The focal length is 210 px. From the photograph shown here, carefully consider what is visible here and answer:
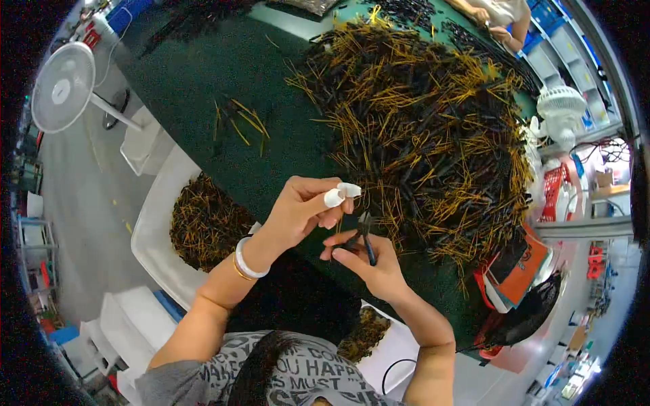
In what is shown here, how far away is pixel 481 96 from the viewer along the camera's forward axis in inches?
9.80

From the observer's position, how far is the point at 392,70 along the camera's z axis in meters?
0.31

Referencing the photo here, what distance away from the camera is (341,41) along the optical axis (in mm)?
356

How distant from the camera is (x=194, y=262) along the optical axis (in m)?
0.90

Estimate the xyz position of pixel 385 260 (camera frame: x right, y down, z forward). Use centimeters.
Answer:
(7.3, 8.3, 25.9)

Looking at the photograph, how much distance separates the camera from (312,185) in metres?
0.25

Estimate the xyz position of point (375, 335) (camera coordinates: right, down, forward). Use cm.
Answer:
(26.1, 80.6, 99.2)

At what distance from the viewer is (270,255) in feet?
0.90

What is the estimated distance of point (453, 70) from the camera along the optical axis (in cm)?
27.1

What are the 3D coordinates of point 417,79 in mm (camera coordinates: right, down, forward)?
(146, -199, 286)

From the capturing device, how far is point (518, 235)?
36.6 cm

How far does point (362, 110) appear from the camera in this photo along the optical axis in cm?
37.5
